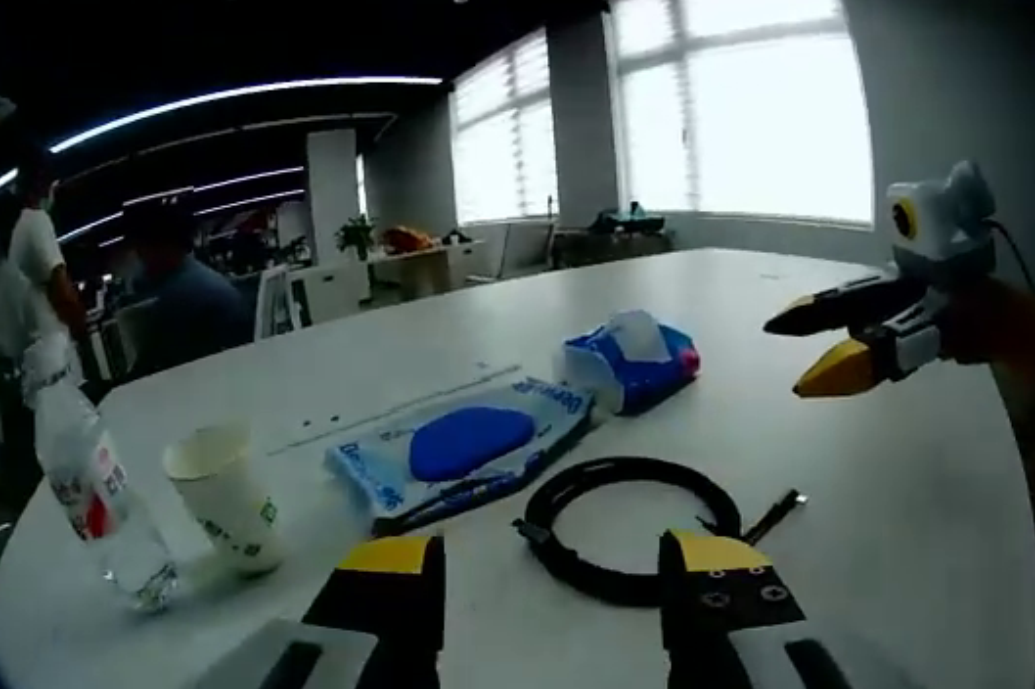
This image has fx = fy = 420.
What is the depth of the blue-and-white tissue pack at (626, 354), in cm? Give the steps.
Real span ≈ 9.1 cm
Endpoints: (609, 322), (653, 403)
Span in the image = √((653 - 609)² + (403 - 322)²) = 92 px
Depth = focal length · real span / span in the image = 420 · 9.1 / 92 = 41.5 cm
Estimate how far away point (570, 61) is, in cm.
272.3
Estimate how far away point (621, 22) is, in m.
2.342
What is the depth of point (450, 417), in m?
0.352
